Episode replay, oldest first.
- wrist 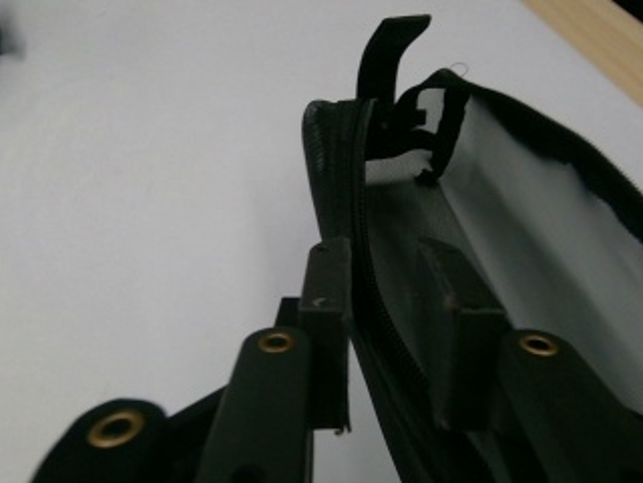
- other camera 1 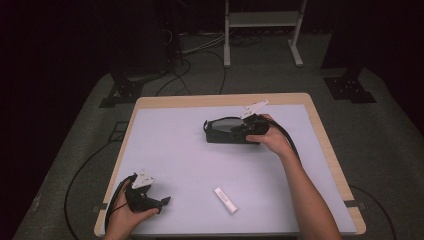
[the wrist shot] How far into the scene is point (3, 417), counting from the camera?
17 centimeters
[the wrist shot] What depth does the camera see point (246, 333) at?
18 centimeters
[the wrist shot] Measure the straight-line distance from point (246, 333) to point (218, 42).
20 centimeters
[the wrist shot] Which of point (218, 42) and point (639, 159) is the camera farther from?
point (218, 42)
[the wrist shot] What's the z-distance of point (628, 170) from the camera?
22 centimeters
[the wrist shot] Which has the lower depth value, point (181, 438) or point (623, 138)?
point (181, 438)
